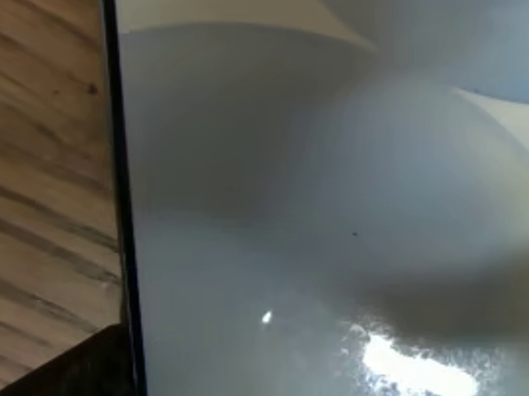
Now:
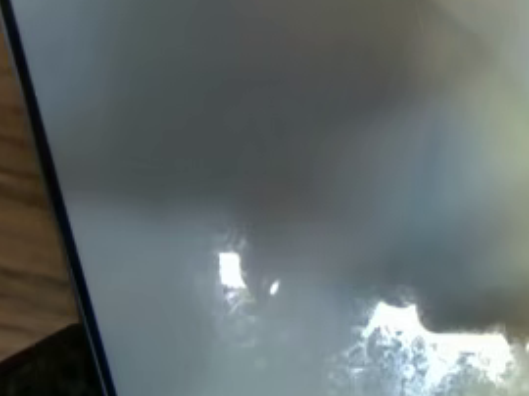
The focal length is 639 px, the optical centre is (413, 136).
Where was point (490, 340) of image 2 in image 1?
out of view
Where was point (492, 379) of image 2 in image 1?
out of view
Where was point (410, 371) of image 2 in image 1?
out of view
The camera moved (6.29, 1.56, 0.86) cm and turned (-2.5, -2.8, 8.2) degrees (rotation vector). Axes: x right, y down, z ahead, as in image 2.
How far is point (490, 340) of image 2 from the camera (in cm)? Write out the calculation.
Match in image 1: out of view, so can't triangulate
Depth by eye: about 9.2 cm
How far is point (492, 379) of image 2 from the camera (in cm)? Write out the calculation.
Match in image 1: out of view, so can't triangulate
Depth by eye: about 9.4 cm
